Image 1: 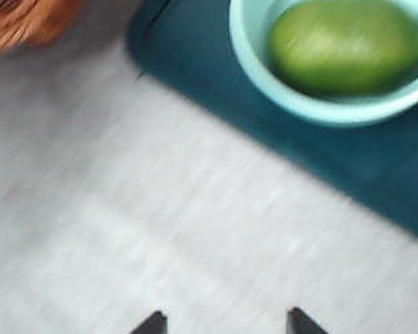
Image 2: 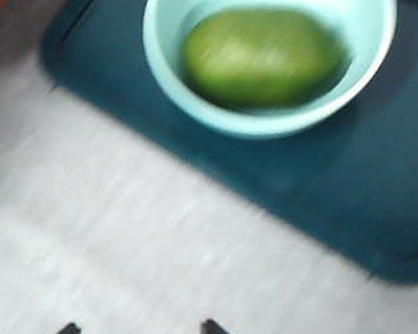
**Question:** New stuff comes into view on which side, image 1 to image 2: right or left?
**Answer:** Right

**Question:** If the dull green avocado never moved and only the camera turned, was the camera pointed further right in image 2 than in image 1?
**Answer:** Yes

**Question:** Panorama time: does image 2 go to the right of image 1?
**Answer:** Yes

